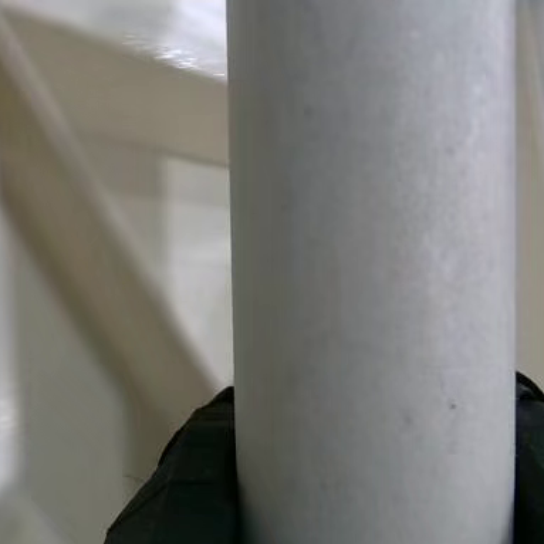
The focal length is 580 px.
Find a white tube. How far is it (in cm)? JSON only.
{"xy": [375, 127], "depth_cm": 5.8}
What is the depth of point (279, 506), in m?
0.064
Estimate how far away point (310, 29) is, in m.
0.057
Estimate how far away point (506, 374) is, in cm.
6.5
